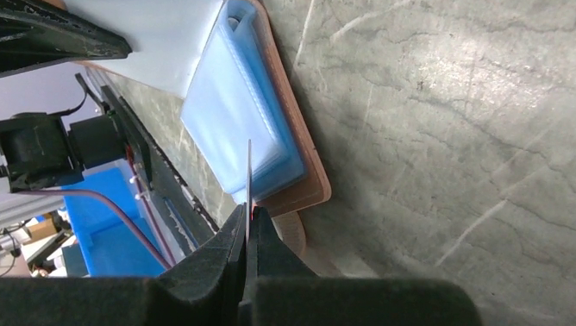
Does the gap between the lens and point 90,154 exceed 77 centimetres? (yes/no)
no
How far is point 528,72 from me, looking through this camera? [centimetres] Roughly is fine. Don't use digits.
seven centimetres
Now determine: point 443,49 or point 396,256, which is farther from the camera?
point 396,256
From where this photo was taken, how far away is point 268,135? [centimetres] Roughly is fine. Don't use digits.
fourteen centimetres
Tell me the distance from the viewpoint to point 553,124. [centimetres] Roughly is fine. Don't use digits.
seven centimetres
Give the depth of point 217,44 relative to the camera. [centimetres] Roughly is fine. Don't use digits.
fourteen centimetres
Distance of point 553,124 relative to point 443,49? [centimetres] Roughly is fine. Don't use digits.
three centimetres
